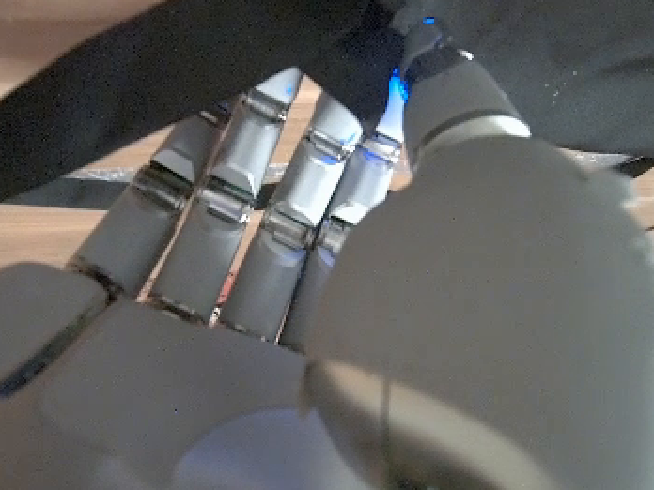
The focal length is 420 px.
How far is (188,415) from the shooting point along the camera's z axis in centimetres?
5.9

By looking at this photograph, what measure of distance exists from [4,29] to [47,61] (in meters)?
0.018

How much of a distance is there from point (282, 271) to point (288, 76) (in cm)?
5.1

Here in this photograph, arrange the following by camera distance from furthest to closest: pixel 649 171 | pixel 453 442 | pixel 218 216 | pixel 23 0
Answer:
pixel 649 171 > pixel 23 0 > pixel 218 216 > pixel 453 442

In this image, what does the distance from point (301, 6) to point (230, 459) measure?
0.101m

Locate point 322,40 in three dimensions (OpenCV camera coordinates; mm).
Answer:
(-2, -50, 109)

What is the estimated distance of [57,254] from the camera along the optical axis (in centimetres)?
34.2

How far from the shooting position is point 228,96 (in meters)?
0.113

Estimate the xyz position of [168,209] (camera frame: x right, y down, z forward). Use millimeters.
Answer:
(-41, -8, 101)

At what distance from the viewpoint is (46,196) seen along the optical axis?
0.226 meters

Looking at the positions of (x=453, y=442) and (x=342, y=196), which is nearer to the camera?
(x=453, y=442)

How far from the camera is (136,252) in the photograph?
0.302ft

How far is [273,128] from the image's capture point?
0.115 metres

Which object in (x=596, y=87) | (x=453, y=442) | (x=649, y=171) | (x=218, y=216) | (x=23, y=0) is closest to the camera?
(x=453, y=442)

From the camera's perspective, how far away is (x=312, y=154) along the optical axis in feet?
0.381

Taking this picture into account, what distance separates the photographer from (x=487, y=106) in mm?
88

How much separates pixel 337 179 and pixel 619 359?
0.253ft

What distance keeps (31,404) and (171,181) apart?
63 mm

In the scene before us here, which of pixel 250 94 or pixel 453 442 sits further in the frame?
pixel 250 94

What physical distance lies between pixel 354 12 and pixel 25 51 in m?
0.129

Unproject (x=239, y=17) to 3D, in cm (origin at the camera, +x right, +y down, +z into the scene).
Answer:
(-2.5, -5.9, 11.2)

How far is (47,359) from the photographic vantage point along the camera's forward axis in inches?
2.31
